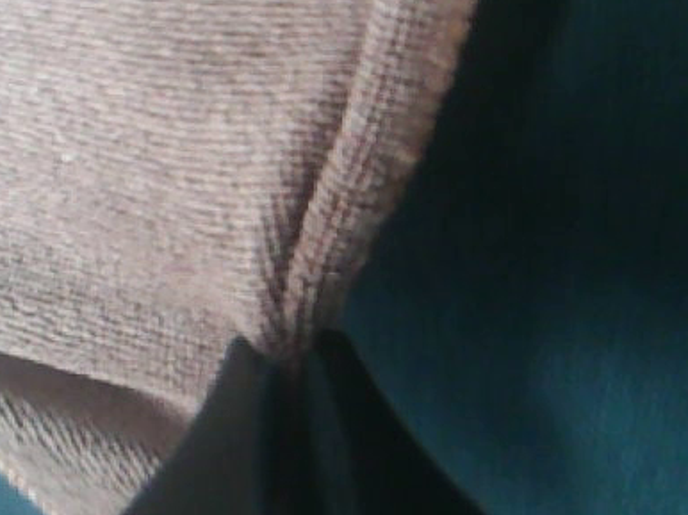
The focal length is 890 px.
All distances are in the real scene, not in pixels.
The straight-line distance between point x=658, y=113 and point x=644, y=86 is 0.4 cm.
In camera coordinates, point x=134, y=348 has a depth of 15.2 cm.
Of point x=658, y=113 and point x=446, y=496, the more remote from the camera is point x=658, y=113.
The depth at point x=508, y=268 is 12.6 cm.
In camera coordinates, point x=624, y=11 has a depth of 10.3 cm.
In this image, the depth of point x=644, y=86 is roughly 10.6 cm.
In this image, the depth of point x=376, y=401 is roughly 9.9 cm.
